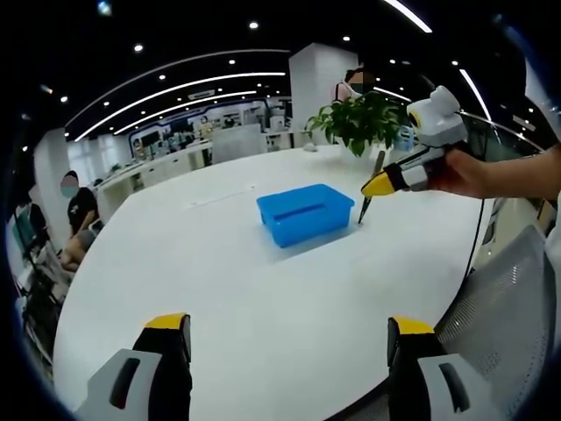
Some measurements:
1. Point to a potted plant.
359,118
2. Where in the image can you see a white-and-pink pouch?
Not in this picture
